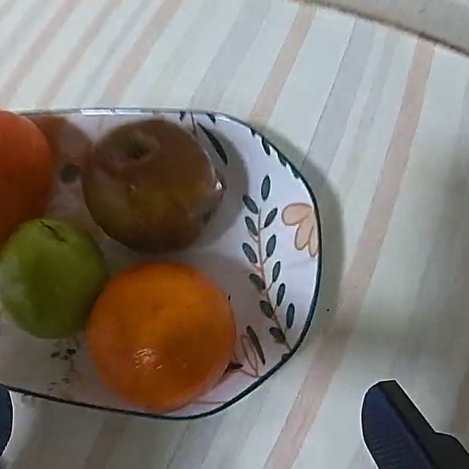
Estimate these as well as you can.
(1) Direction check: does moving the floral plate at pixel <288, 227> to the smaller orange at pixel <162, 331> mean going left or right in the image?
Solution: left
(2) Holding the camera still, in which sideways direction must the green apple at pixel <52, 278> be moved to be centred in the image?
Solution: right
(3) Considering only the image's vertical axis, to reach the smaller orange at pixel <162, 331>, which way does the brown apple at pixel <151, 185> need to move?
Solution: down
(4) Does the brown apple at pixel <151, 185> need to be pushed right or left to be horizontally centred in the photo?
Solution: right
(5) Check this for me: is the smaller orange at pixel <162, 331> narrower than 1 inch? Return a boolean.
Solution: false
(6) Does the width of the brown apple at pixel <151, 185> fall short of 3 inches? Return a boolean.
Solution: true
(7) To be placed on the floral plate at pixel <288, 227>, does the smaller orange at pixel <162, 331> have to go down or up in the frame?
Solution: up
